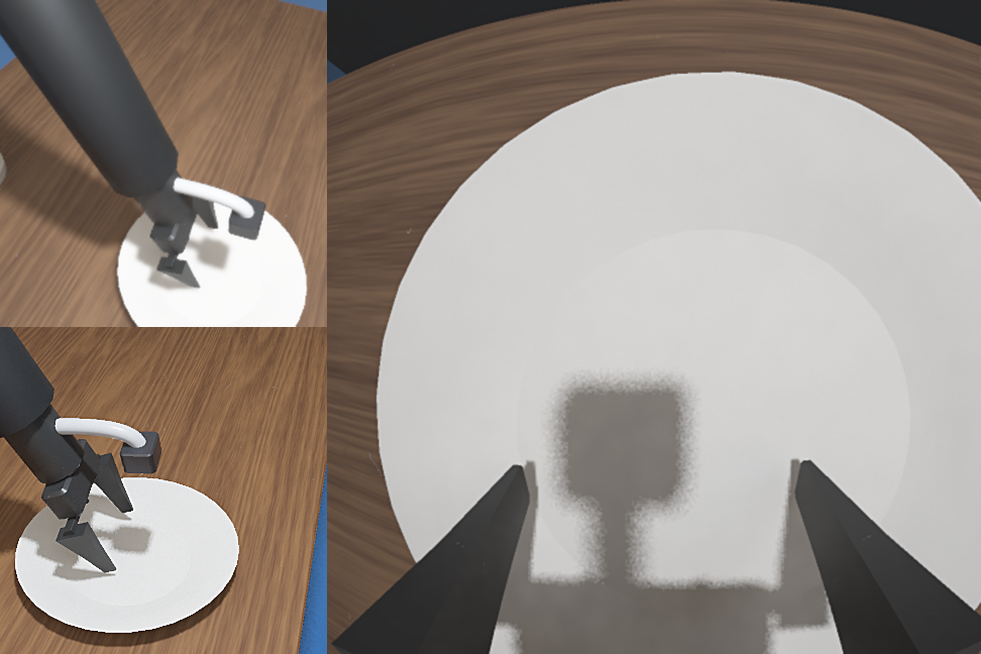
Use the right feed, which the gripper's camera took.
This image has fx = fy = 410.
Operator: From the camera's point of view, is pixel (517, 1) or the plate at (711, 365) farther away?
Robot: Pixel (517, 1)
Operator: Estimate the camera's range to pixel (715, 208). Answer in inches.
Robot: 4.7 inches
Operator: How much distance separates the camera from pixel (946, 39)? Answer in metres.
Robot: 0.119 metres
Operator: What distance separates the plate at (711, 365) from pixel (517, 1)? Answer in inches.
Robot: 24.2 inches
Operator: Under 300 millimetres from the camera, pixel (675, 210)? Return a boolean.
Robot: True
